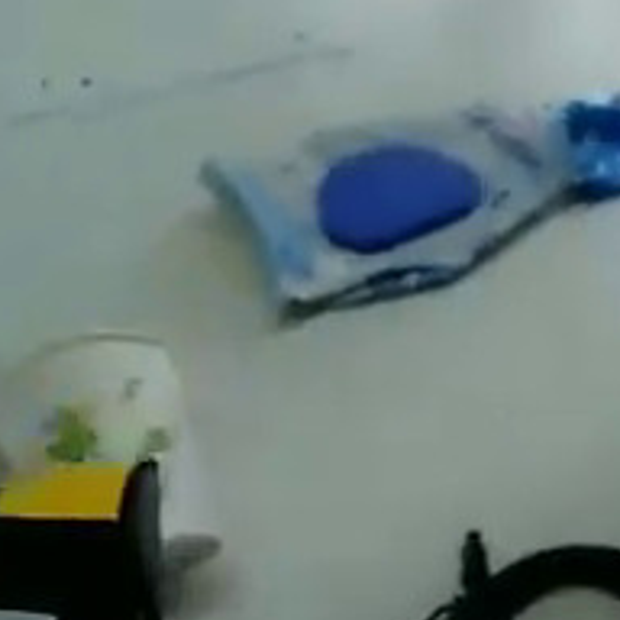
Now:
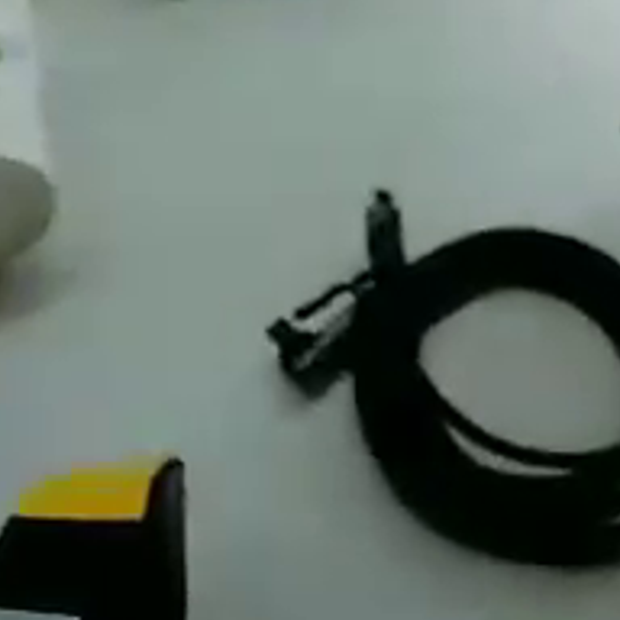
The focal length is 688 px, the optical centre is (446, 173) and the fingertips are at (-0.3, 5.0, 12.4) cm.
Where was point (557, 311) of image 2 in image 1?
[604, 601]
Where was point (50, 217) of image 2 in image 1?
[211, 556]
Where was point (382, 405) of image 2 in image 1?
out of view
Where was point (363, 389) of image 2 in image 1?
out of view
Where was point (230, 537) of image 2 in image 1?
out of view
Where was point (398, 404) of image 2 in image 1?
out of view
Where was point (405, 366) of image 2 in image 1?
out of view
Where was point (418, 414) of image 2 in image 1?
out of view
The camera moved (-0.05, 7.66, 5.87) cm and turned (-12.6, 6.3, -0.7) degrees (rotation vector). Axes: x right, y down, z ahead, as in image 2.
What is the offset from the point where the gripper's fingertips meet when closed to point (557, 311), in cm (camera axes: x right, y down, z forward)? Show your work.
Same point in image 1: (604, 601)
Lens distortion: too large to triangulate
Estimated depth: about 21.5 cm
Right of the camera = (x - centre x) * depth / focal length = (557 - 446) * 21.5 / 688 = 3.5 cm
Down from the camera = (y - centre y) * depth / focal length = (311 - 173) * 21.5 / 688 = 4.3 cm
From the fingertips = (right, down, depth) - fingertips = (3.5, 4.3, 21.5) - (-0.3, 5.0, 12.4) = (3.8, -0.7, 9.1) cm
Would closing now pinch that exact spot? no
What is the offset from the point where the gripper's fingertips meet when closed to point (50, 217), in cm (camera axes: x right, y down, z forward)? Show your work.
Same point in image 1: (211, 556)
Lens distortion: too large to triangulate
Estimated depth: about 16.5 cm
Right of the camera: about -10.8 cm
Down from the camera: about 1.2 cm
From the fingertips = (right, down, depth) - fingertips = (-10.8, 1.2, 16.5) - (-0.3, 5.0, 12.4) = (-10.5, -3.8, 4.1) cm
Would closing now pinch that exact spot? no
